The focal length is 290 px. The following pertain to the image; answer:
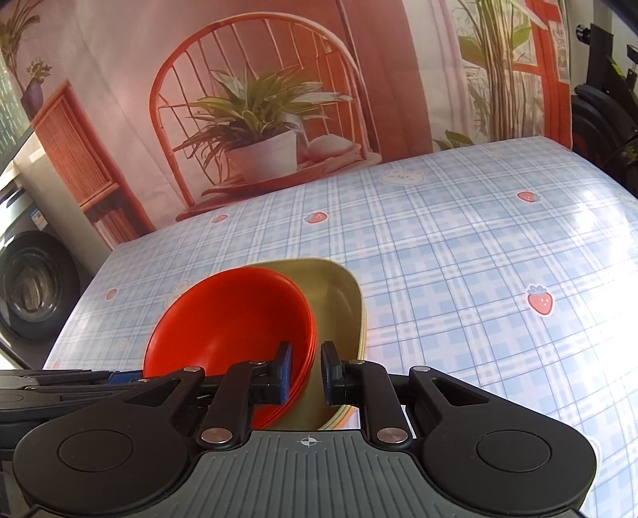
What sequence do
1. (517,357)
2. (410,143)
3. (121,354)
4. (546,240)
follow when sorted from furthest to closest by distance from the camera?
(410,143) > (121,354) > (546,240) > (517,357)

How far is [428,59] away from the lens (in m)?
0.403

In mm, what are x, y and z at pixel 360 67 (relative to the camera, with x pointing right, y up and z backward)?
(98, 377, -428)

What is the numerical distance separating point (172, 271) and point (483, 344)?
0.399 metres

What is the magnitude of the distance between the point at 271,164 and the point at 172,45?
0.322m

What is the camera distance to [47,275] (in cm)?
104.6

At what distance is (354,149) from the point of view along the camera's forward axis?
1.810 ft

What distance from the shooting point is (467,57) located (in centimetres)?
38.4

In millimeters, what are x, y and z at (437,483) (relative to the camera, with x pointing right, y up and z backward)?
(24, -37, -40)

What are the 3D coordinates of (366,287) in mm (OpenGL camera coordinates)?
(56, -9, -270)

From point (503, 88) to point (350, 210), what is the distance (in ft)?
1.499

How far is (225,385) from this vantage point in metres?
0.078

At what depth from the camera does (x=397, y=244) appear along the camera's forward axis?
0.298 m

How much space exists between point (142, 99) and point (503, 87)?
2.370 ft

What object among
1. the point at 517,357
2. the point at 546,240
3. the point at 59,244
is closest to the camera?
the point at 517,357

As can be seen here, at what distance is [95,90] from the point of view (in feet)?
1.362

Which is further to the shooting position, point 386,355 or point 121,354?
point 121,354

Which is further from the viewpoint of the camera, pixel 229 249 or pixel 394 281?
pixel 229 249

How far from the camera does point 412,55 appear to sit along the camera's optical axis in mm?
401

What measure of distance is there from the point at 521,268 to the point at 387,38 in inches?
17.54

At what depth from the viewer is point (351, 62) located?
422mm

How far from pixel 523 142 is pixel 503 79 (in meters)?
0.162
